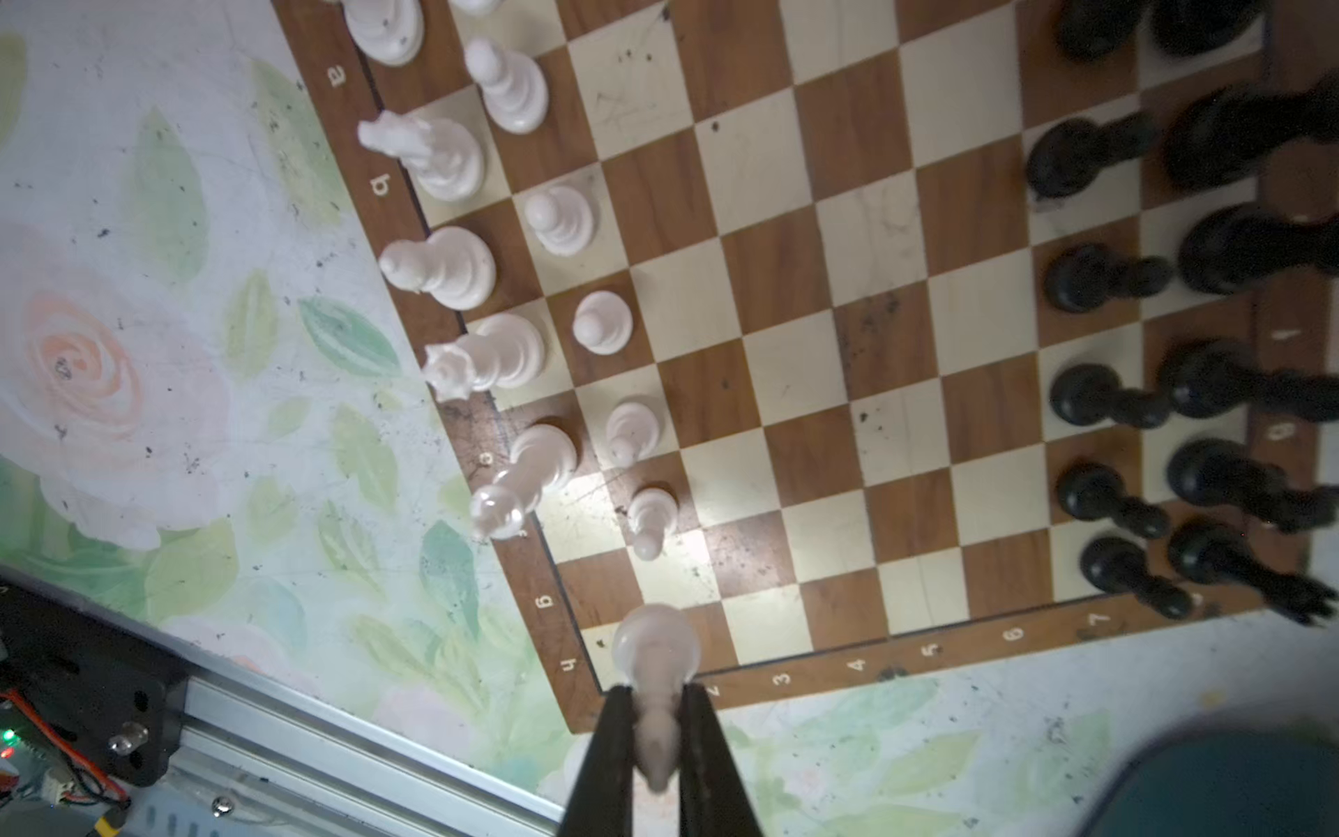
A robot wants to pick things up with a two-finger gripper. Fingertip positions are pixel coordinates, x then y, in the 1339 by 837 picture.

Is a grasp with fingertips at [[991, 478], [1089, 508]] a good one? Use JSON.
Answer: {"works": false, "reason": "misses"}

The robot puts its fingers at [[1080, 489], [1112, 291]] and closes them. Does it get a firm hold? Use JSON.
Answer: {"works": false, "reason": "blocked"}

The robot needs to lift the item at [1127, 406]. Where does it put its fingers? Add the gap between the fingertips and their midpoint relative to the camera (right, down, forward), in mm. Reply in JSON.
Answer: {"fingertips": [[994, 418], [1202, 372]], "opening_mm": 50, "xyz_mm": [116, -12, 124]}

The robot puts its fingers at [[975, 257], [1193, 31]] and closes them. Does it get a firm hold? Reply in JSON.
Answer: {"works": true}

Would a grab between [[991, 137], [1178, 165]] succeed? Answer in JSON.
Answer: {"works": true}

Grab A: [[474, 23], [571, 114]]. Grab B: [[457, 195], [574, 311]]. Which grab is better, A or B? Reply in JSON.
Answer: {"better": "A", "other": "misses"}

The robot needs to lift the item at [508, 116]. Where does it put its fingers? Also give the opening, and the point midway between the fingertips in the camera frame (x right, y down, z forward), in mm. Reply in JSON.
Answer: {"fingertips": [[463, 27], [566, 137]], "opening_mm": 32, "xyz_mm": [-34, -81, 113]}

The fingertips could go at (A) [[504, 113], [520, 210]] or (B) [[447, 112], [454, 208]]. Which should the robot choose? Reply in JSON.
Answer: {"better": "B", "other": "blocked"}

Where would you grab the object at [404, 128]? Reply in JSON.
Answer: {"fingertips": [[433, 112], [453, 208]]}

